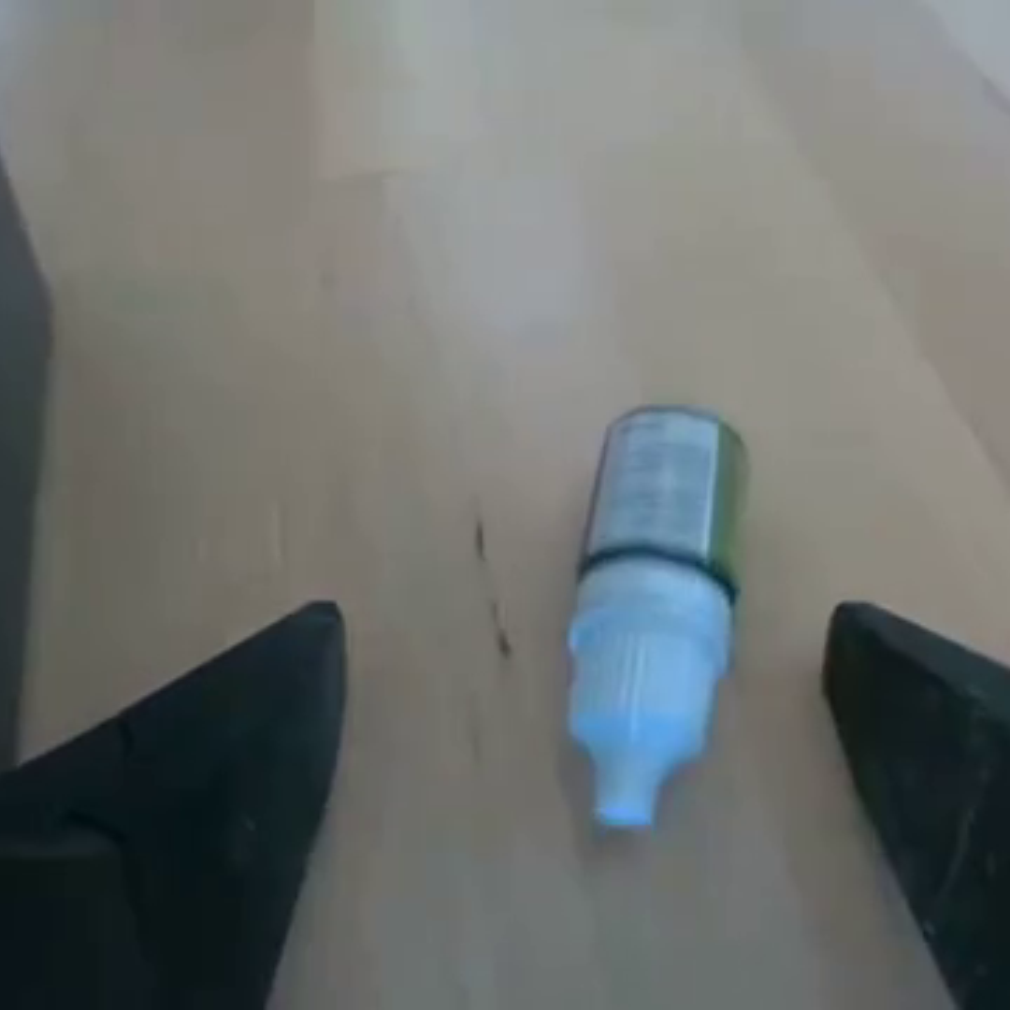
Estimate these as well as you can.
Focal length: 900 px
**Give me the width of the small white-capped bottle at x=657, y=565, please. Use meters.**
0.017m

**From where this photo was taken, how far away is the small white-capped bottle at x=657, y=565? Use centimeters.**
10.0cm

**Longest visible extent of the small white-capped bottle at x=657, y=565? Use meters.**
0.049m

